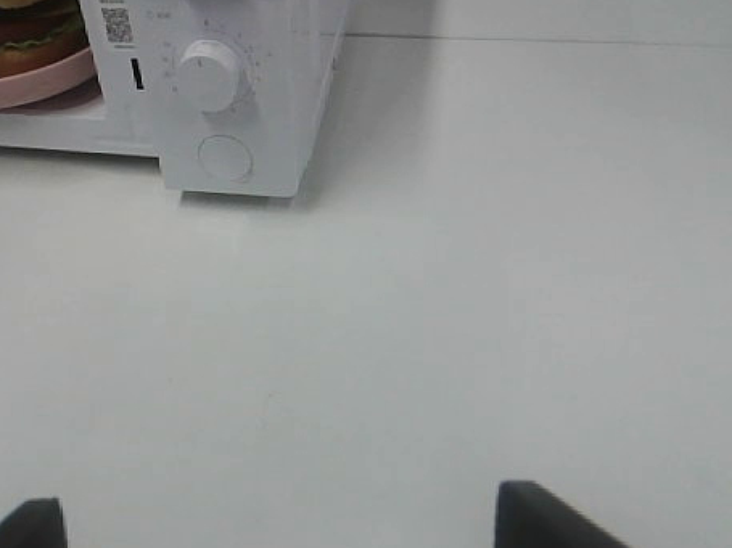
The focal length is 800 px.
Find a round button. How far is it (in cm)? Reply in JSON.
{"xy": [227, 159], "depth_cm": 51.3}
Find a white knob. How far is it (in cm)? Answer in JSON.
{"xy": [209, 71], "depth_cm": 45.0}
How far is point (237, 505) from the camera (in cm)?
39.8
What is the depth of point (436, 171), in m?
0.56
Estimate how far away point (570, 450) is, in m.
0.41
